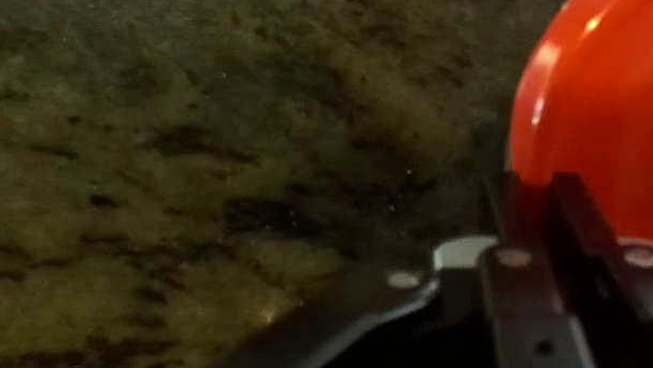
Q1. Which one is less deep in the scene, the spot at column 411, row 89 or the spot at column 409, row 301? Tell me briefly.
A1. The nearer one is the spot at column 409, row 301.

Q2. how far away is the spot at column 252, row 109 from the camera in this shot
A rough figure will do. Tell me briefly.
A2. About 0.30 m.

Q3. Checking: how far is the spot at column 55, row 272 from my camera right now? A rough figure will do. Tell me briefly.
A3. Looks like 0.32 m.

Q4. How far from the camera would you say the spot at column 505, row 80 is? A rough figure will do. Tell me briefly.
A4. That's 0.31 m.

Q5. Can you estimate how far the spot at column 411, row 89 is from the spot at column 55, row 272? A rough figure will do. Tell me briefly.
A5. approx 0.16 m

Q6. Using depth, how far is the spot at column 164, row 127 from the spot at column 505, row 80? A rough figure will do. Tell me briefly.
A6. approx 0.13 m

